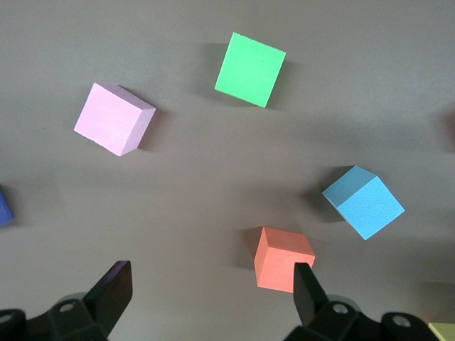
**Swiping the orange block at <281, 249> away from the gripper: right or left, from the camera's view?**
right

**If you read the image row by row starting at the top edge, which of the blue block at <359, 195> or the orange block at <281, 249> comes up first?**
the blue block

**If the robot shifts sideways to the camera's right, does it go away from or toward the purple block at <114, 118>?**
away from

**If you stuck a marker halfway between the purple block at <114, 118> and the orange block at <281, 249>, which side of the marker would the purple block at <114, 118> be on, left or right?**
left

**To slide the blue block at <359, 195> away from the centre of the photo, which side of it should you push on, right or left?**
left

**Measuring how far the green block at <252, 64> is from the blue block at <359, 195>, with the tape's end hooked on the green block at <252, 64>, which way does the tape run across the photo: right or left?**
right

